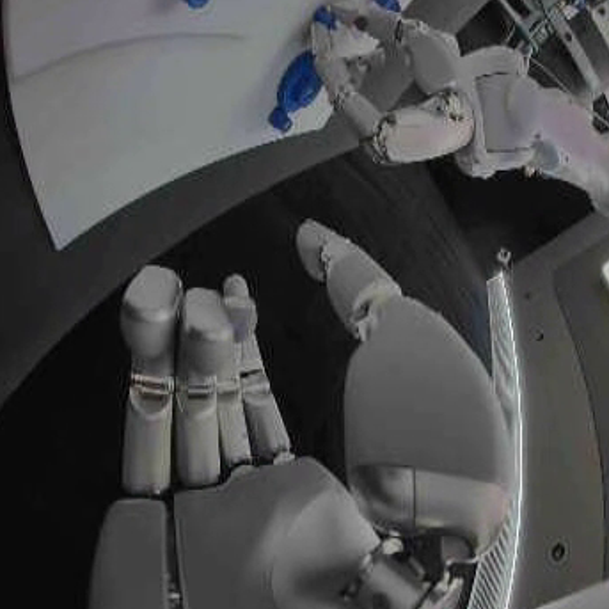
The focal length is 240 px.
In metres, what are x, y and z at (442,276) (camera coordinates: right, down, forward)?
(1.010, -0.176, 1.579)

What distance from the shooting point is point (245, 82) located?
0.168 m

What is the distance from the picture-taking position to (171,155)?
6.54 inches

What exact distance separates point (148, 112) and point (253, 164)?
7.98 inches

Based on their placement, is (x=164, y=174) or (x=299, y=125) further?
(x=299, y=125)

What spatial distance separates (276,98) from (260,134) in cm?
4.1

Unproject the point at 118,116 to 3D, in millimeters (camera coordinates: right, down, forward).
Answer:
(-109, -92, 99)

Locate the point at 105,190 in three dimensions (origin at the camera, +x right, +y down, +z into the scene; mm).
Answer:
(-142, -68, 129)

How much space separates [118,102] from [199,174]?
0.454 feet

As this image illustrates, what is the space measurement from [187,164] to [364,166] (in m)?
1.538

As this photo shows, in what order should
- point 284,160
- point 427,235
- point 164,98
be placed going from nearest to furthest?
point 164,98 < point 284,160 < point 427,235

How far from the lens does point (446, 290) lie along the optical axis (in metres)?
1.535

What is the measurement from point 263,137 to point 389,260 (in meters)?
1.105

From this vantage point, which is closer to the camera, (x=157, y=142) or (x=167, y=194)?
(x=157, y=142)

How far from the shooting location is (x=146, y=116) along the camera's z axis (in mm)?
118

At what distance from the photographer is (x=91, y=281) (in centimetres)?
17.7

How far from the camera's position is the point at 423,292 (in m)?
1.337

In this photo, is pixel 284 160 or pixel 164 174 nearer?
pixel 164 174

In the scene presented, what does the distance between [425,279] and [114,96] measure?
1.574m

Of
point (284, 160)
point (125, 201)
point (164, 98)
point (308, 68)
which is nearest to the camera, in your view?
point (164, 98)

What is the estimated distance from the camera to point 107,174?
122mm

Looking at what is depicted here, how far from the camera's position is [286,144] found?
34.6cm

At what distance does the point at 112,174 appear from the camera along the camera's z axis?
0.413 ft
